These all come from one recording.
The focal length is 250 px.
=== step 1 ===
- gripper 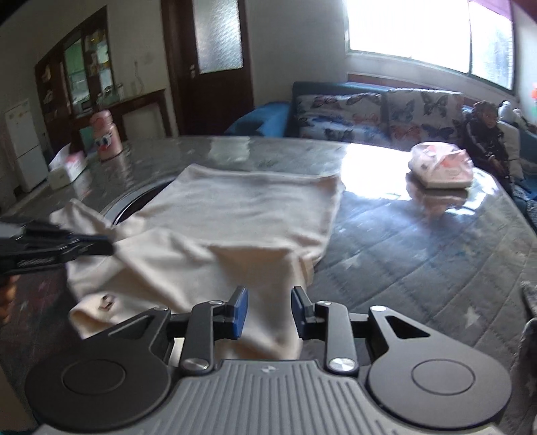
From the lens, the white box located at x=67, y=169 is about 19.7 in away.
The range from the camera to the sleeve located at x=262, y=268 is 8.6 in.
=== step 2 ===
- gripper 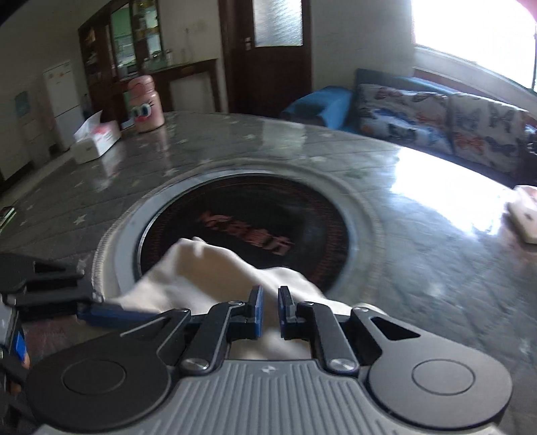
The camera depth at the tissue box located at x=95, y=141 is 17.6 in.
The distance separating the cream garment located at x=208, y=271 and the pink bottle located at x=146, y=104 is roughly 21.8 in.
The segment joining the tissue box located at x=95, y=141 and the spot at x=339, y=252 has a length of 22.1 in.
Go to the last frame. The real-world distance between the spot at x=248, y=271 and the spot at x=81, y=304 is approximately 4.6 in.
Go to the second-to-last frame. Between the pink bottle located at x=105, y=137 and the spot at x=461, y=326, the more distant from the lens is the pink bottle located at x=105, y=137.
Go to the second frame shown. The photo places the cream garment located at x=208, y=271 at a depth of 7.3 in.
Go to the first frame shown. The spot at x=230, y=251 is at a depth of 9.5 in.
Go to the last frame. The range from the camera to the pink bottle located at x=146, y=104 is 20.4 in.
